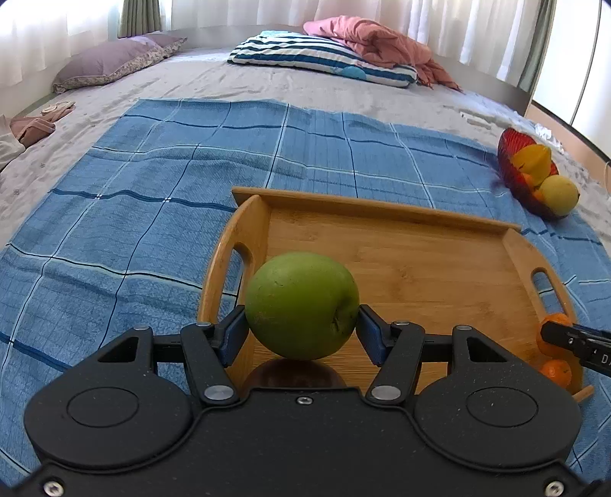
### Say the depth of pixel (250, 27).
~46.4in

### Can you measure pixel (416, 194) to pixel (446, 397)?
~14.0in

### Give the depth of pixel (416, 194) relative to the camera.
~14.6in

### which one closer to camera, pixel (527, 262) or pixel (279, 372)?
Pixel (279, 372)

